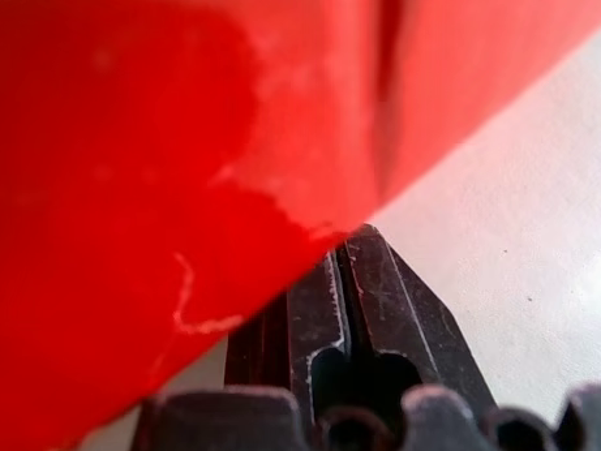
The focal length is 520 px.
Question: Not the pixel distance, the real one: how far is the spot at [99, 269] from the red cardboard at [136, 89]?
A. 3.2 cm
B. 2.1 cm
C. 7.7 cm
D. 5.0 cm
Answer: A.

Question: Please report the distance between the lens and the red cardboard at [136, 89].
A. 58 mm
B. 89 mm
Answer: B.

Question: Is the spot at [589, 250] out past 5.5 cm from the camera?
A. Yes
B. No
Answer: A.

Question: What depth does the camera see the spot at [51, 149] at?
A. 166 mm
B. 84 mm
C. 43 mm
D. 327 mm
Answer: B.

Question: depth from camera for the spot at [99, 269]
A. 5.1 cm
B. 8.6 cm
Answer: B.

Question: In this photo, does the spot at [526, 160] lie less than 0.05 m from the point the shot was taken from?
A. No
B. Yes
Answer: A.

